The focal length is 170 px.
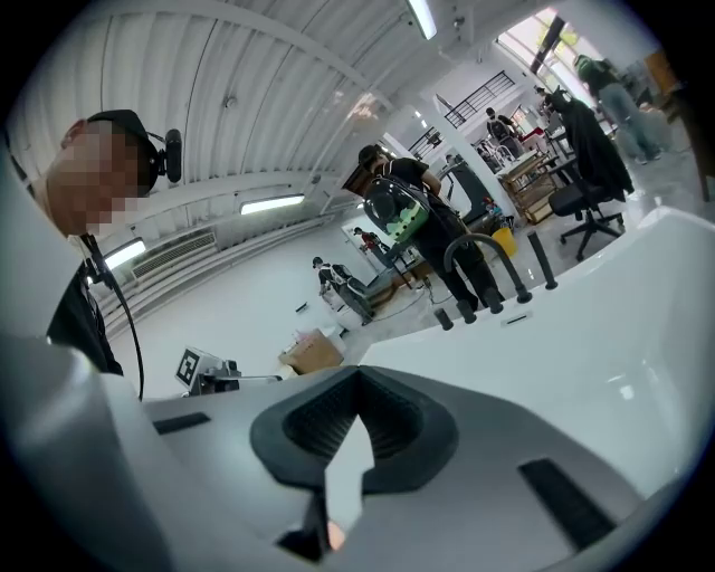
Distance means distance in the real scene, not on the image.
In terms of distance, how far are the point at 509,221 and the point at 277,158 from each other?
3112 mm

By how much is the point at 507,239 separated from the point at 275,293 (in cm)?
344.3

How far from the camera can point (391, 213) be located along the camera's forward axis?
0.914 metres

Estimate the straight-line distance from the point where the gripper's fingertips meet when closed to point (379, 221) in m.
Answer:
0.993

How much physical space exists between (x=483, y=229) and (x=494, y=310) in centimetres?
241.0

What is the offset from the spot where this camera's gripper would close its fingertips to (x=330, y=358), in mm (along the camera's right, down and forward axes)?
(-395, 999, 2139)

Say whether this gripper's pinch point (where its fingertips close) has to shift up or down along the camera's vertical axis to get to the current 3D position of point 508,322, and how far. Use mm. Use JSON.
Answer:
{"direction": "down", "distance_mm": 64}

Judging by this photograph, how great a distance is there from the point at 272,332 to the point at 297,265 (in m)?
1.419

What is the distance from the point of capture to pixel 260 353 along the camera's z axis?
2.319 meters

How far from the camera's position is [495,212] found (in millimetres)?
1946

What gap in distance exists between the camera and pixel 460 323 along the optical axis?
55.5 centimetres

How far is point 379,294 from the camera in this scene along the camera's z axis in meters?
3.374

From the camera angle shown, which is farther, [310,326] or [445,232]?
[310,326]

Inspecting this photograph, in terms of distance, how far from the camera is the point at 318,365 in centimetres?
210.6

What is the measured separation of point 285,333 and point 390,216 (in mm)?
2588

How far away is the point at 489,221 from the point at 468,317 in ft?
7.894

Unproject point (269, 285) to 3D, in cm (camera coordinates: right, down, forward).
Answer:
(-160.1, 3.5, 283.5)

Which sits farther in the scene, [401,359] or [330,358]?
[330,358]

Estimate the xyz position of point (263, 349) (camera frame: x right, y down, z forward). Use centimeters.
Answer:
(-151.2, 104.0, 236.7)

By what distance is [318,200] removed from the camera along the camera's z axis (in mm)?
3248

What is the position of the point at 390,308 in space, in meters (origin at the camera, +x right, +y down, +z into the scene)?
(0.530, 0.424, 2.762)

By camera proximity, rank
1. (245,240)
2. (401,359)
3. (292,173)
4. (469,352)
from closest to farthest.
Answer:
1. (469,352)
2. (401,359)
3. (292,173)
4. (245,240)

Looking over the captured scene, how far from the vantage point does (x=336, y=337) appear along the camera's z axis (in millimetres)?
2635

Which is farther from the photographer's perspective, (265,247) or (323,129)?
(265,247)

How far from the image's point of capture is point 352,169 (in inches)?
108.12

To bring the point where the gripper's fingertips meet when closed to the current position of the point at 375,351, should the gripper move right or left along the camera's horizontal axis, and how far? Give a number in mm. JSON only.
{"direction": "right", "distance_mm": 96}

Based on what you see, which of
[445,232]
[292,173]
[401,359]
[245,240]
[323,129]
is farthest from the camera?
[245,240]
